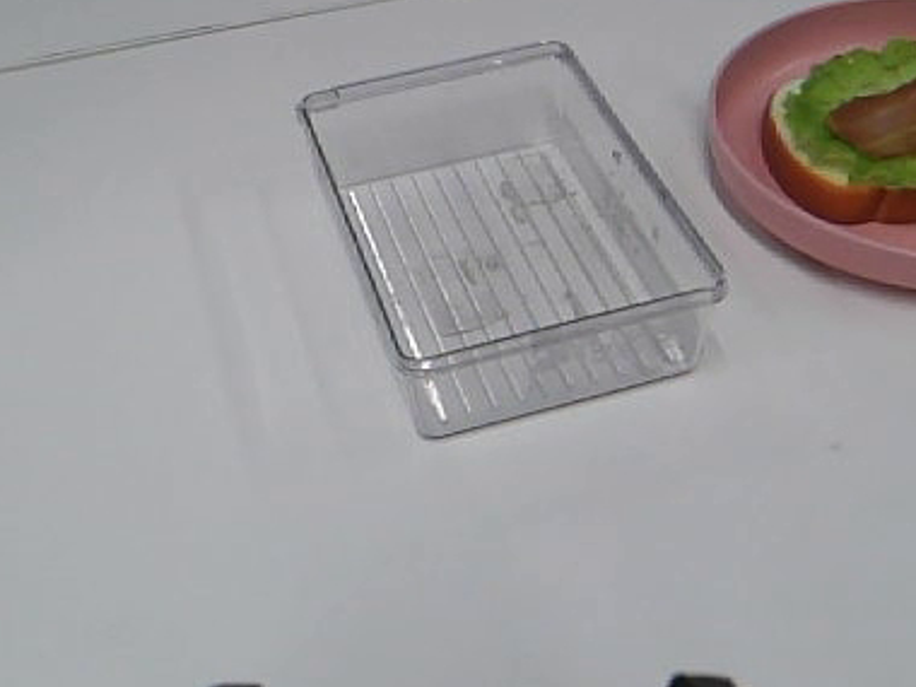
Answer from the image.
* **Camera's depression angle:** 44 deg
